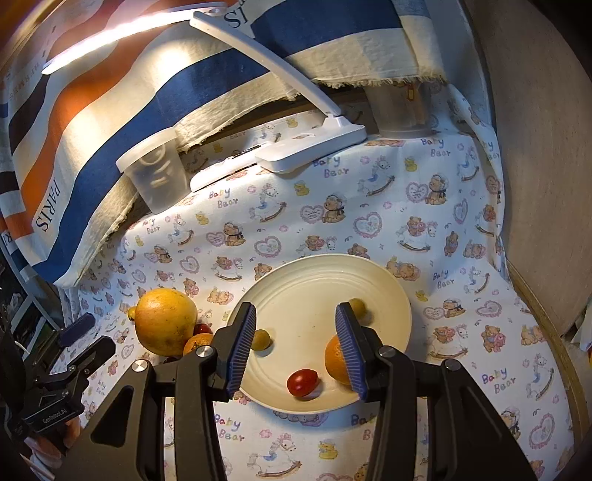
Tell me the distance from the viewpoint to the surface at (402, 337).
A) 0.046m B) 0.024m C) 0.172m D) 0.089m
C) 0.172m

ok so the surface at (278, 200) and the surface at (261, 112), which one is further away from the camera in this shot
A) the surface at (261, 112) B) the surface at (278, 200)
A) the surface at (261, 112)

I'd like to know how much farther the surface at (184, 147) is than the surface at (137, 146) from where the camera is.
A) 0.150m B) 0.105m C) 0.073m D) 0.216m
C) 0.073m

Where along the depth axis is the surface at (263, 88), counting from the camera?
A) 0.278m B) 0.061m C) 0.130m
A) 0.278m

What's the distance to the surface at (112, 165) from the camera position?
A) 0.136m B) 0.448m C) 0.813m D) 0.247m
D) 0.247m

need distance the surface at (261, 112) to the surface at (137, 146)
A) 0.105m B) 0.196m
B) 0.196m

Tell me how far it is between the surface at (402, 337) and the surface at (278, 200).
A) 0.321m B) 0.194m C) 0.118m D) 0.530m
B) 0.194m

